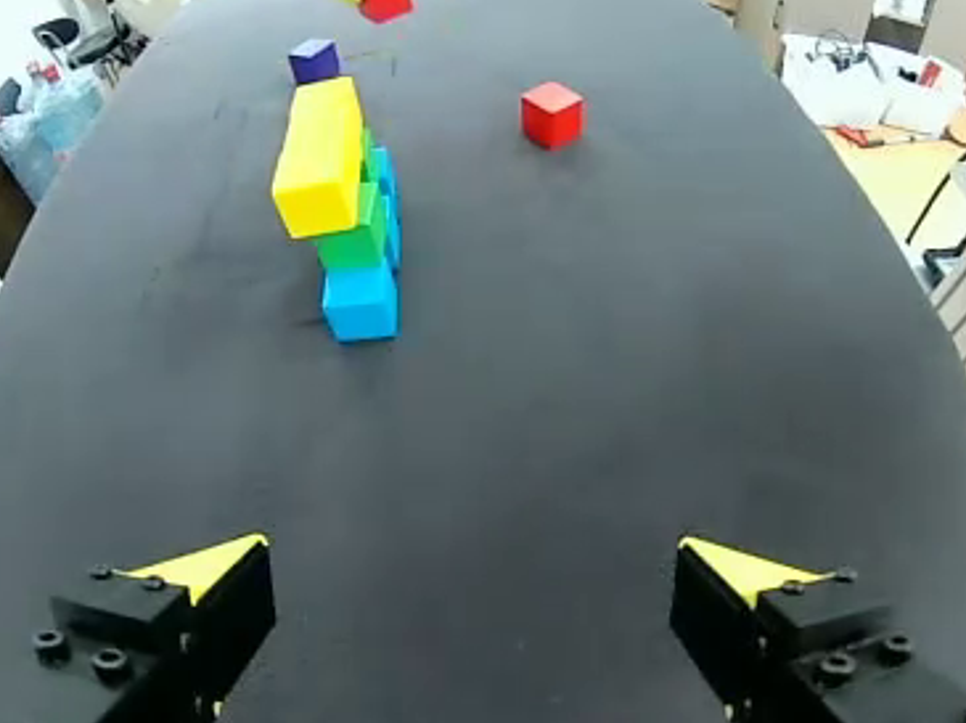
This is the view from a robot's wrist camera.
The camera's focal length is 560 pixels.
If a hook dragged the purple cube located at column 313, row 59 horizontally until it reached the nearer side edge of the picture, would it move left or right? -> Left.
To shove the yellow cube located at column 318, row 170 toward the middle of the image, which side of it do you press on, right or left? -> Left.
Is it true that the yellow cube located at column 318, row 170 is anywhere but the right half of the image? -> Yes.
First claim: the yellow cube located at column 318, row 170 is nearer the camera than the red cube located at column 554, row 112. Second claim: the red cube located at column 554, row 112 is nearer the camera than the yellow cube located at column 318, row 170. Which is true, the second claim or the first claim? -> The first claim.
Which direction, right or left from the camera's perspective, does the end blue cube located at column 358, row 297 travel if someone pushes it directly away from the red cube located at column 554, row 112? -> Left.
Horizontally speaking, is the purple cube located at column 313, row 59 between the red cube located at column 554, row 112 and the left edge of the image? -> Yes.
